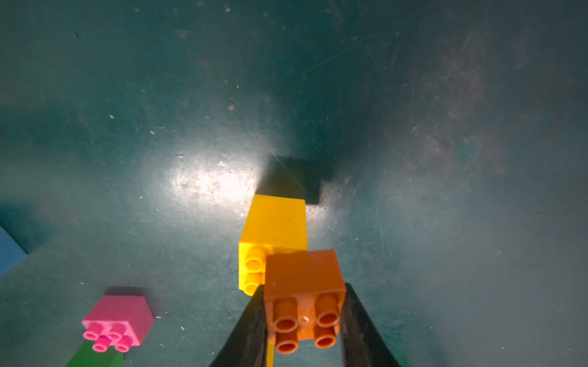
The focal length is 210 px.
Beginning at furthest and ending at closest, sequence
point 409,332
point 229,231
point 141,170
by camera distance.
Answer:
point 409,332
point 229,231
point 141,170

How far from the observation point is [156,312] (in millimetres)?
178

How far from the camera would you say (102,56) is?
3.70 inches

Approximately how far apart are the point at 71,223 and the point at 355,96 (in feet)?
0.628

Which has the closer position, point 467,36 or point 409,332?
point 467,36

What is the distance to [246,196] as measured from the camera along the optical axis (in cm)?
12.7

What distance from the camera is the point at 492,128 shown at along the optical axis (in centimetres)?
11.1

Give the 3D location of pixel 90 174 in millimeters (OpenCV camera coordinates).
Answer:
(-121, -3, 120)

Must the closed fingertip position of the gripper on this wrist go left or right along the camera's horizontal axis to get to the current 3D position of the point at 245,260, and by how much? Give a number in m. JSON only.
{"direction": "left", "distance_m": 0.024}

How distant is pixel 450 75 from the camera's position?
0.099 m

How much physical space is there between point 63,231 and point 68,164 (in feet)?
0.172

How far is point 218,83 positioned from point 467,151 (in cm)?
13.8

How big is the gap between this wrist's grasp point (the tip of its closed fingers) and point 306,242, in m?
0.024

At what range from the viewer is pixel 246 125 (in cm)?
10.8

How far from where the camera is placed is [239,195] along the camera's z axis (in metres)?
0.127

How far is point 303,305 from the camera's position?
0.072m

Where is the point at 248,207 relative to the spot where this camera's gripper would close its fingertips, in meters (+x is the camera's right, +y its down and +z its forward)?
(-0.031, -0.035, 0.035)

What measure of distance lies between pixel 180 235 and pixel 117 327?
0.084 meters

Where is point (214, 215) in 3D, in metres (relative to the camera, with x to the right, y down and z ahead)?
(-0.053, 0.021, 0.133)

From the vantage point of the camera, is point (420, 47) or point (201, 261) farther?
point (201, 261)

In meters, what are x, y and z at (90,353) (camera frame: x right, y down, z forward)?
(-0.186, 0.145, 0.185)

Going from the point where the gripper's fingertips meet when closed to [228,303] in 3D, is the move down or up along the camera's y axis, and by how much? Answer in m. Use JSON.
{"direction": "down", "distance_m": 0.047}

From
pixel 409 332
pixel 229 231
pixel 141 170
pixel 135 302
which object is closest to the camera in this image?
pixel 141 170

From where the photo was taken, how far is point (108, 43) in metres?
0.092

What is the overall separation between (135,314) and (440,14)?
25.7 centimetres

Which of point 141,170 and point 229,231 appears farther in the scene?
point 229,231

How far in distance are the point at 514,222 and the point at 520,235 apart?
0.015m
